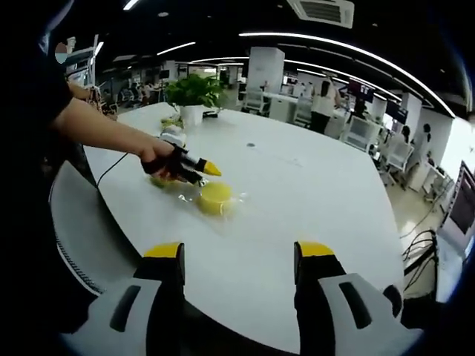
[request] depth of the yellow silicone block at (213, 200)
Answer in inches.
[reply] It's roughly 13.5 inches from the lens.
[request] Find the true width of the yellow silicone block at (213, 200). Answer in inches.
[reply] 3.2 inches or so.
[request] Say how far the yellow silicone block at (213, 200) is from the potted plant at (191, 93). Answer in inches.
[reply] Estimated: 26.2 inches.
